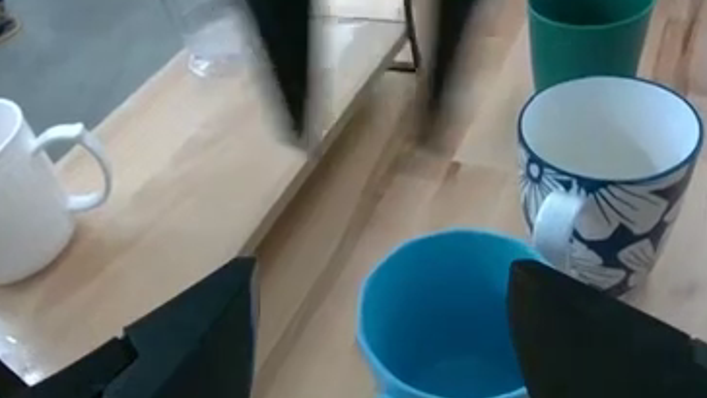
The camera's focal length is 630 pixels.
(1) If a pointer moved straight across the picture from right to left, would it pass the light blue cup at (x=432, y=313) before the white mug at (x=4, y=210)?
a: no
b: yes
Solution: b
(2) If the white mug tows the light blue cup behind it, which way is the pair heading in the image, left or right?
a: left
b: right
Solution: a
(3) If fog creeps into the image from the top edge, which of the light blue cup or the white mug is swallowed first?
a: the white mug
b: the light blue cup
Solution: a
